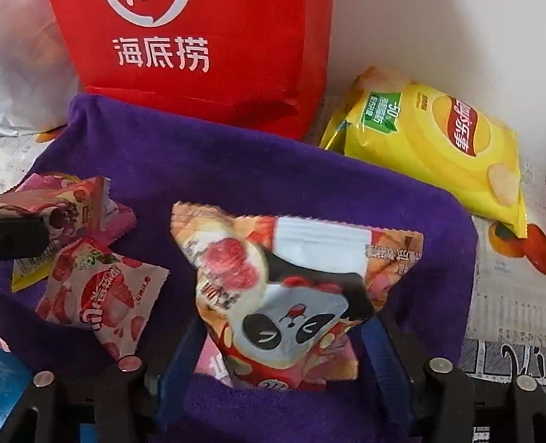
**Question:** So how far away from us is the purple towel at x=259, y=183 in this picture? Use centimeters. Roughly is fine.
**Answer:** About 22 cm.

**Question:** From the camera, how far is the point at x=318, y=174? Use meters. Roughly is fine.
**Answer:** About 0.21 m.

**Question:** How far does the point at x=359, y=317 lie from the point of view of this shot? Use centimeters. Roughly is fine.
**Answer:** About 10 cm.

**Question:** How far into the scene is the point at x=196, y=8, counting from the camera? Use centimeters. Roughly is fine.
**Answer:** About 16 cm.

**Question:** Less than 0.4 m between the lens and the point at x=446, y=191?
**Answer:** Yes.

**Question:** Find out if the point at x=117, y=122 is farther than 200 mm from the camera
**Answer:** Yes.

